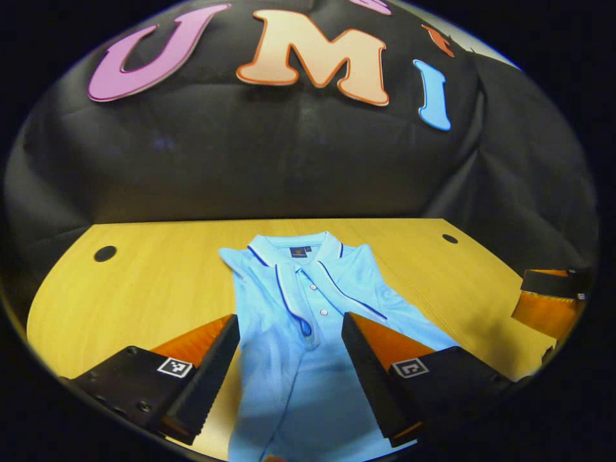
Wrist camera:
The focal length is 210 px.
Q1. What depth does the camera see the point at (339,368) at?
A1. 15.3 centimetres.

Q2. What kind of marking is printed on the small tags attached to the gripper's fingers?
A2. Black-and-white square marker patterns

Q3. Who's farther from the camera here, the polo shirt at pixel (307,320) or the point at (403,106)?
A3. The point at (403,106).

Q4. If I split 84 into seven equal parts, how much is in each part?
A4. Each part is 12, because 7 times 12 equals 84.

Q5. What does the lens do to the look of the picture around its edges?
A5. The wide fisheye-style view curves the scene and leaves dark, rounded corners.

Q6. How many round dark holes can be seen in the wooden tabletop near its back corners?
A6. Two

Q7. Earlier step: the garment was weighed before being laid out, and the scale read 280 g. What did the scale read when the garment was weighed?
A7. 280 g

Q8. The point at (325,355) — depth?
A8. 16.9 centimetres.

